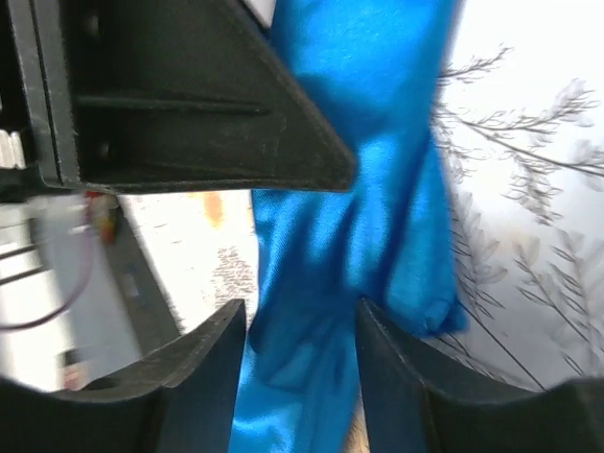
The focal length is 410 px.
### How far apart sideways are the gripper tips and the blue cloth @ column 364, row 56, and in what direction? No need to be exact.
2 centimeters right

